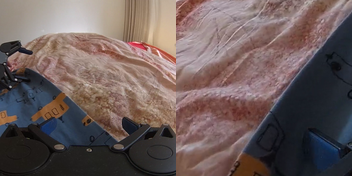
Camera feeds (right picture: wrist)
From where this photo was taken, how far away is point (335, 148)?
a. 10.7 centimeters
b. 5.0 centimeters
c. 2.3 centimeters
a
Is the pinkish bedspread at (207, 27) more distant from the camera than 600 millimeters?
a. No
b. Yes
a
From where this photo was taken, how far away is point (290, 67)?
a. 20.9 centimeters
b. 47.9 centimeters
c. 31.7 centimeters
a
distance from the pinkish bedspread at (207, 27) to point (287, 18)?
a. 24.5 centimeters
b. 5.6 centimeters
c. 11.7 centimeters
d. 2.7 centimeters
c
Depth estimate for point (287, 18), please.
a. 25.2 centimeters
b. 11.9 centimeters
a
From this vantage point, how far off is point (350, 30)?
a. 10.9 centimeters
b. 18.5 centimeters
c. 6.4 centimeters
b
